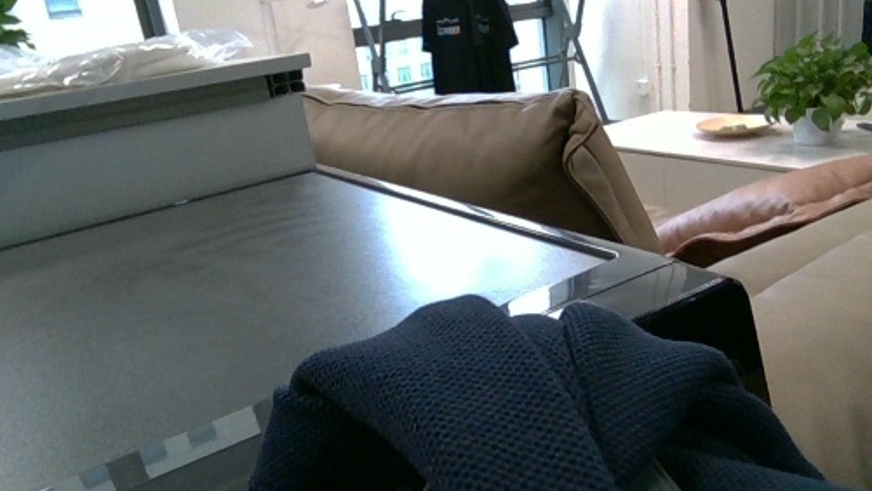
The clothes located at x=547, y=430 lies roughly 1.2 inches from the fingertips.
